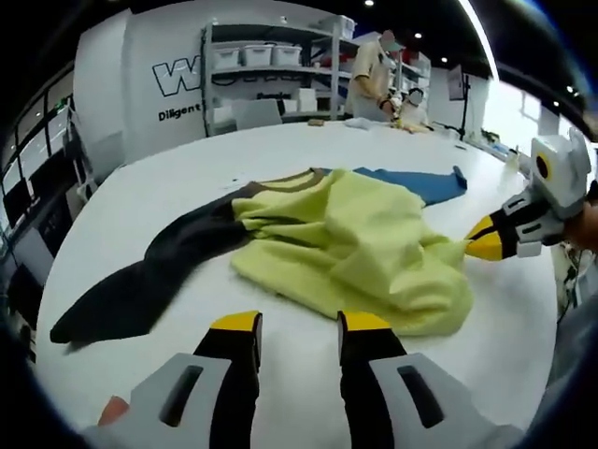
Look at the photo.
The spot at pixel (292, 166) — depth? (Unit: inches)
18.5
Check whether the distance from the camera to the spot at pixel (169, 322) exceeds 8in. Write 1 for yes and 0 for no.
0
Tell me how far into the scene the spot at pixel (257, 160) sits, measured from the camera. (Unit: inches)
19.8
